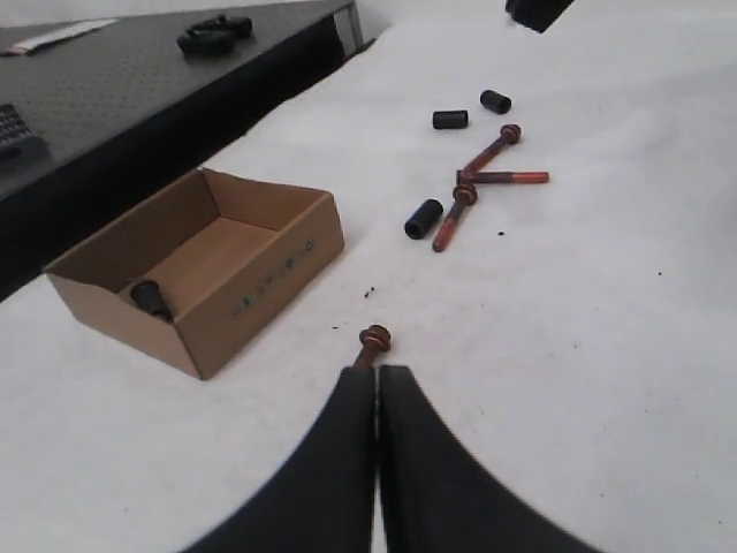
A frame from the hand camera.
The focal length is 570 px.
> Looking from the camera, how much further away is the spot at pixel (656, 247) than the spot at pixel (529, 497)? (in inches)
4.7 in
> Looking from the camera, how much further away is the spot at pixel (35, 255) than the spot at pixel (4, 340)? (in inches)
4.4 in
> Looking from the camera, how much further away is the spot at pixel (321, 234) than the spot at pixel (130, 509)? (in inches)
5.0 in
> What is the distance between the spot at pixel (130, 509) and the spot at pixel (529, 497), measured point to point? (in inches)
7.7 in
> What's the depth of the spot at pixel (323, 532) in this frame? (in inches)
2.5 in
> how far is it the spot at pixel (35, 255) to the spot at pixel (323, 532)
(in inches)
22.5 in
